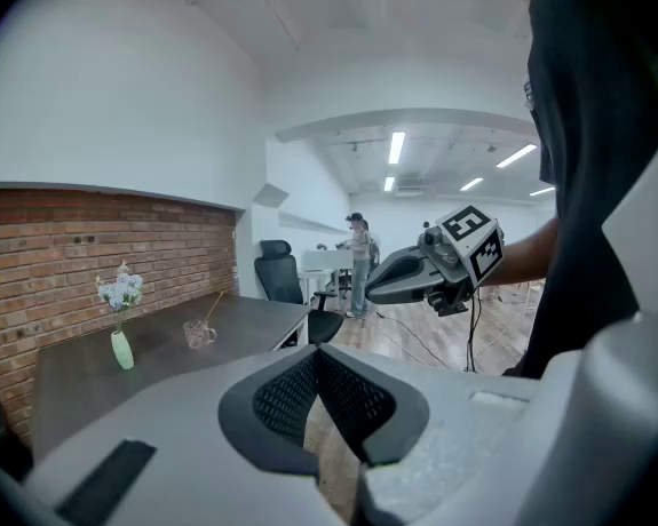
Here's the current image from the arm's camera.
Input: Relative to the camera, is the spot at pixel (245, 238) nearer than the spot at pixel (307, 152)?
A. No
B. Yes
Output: B
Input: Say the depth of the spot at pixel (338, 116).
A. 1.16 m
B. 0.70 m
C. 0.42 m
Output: A
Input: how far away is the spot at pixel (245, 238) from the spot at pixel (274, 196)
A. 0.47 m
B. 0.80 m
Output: A
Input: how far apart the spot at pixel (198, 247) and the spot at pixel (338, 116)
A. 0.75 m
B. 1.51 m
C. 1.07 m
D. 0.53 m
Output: B
